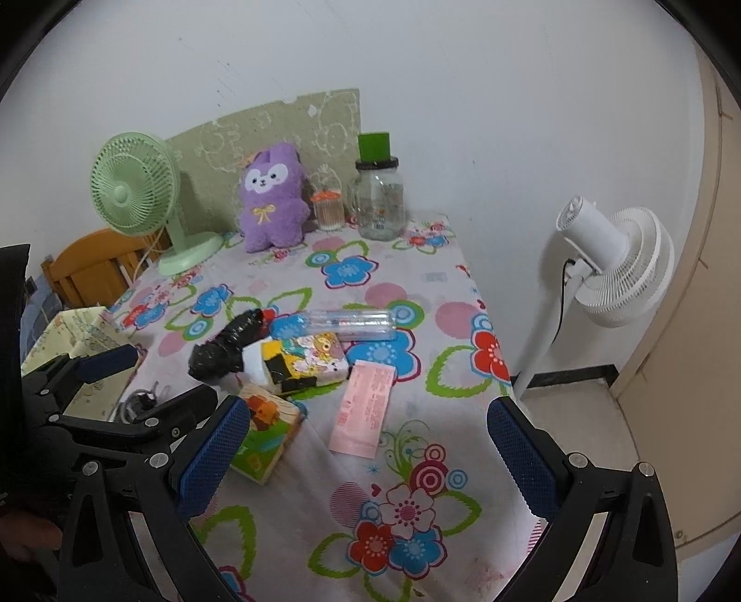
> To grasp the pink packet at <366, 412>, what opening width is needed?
Close to 4.0 centimetres.
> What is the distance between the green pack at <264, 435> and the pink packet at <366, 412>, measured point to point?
Best guess: 8.6 centimetres.
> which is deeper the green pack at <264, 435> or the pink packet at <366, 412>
The pink packet is the more distant one.
